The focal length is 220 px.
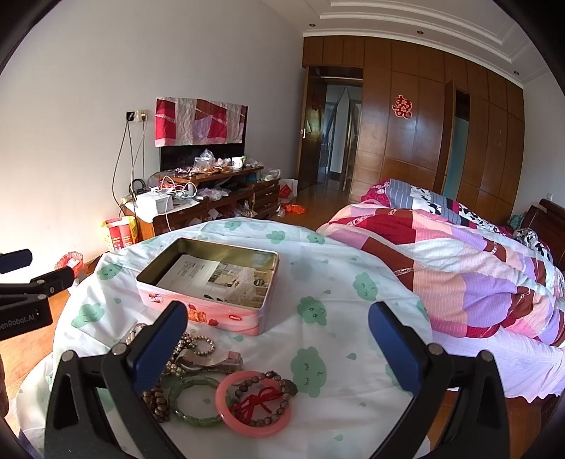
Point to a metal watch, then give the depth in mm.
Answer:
[215,364], 209 mm

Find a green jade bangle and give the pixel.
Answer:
(196, 401)

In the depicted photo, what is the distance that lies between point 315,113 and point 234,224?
11.408 feet

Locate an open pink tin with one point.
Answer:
(226,320)

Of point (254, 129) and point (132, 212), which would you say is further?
point (254, 129)

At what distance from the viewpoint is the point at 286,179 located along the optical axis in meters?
3.117

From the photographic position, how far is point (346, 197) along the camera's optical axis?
3.582m

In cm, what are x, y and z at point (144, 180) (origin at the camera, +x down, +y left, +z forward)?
(-44.9, 98.7, 137.1)

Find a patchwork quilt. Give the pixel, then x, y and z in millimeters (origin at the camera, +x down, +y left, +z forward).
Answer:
(459, 261), at (66, -577, 494)

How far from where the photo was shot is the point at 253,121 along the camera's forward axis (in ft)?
7.101

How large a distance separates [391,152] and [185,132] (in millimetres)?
2558

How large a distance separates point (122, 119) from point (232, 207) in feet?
3.829

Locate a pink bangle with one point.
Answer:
(254, 404)

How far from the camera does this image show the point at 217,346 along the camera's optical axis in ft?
0.809

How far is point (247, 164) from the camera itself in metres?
1.887

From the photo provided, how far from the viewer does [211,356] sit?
23.3 centimetres

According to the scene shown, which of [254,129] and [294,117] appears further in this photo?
[294,117]

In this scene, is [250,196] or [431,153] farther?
[431,153]

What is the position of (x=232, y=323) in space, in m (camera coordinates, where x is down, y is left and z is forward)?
(0.109, 0.056, 0.264)

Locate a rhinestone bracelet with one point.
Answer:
[205,344]

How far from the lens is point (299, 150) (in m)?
3.142

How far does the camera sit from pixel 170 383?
0.595 feet

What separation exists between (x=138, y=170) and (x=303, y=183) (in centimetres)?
275.3
